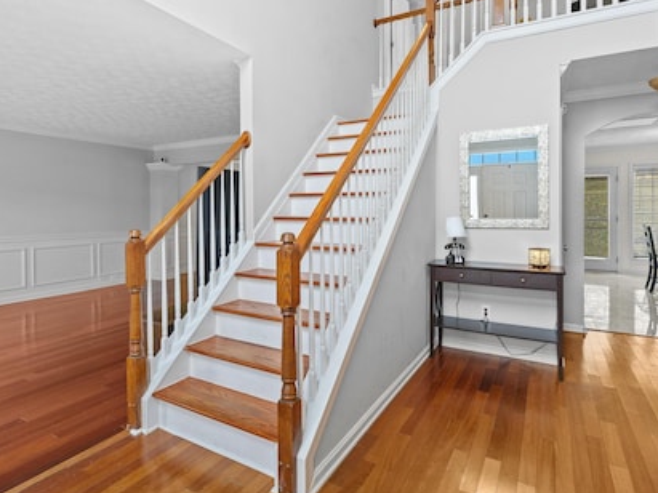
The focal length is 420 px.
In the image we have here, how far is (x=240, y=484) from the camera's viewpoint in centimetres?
199

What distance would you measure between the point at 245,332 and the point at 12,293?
15.6 feet

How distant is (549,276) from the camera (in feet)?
10.5

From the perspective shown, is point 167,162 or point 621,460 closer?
point 621,460

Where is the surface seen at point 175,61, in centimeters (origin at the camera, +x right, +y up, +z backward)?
(-116, 141, -301)

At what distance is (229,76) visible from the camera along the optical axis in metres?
3.43

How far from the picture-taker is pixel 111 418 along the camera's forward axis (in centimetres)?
254

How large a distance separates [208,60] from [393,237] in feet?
6.30

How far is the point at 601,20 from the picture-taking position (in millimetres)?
3185

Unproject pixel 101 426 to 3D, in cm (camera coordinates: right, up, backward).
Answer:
(-131, -102, -245)

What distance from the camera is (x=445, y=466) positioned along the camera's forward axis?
213cm

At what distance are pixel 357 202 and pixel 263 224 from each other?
0.97 m

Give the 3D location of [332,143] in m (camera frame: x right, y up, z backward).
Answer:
(0.03, 1.00, -3.91)

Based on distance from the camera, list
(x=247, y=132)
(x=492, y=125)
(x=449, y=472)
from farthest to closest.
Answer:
(x=492, y=125)
(x=247, y=132)
(x=449, y=472)

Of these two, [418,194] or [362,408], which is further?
[418,194]

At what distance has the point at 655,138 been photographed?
783cm

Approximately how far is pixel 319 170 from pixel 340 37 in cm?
157

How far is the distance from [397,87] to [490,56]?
4.01 ft

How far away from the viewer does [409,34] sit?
5125 millimetres

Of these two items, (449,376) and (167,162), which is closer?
(449,376)

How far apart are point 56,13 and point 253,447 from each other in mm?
2589

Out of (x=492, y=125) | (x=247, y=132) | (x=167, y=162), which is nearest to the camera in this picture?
(x=247, y=132)

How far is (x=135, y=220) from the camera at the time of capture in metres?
7.27
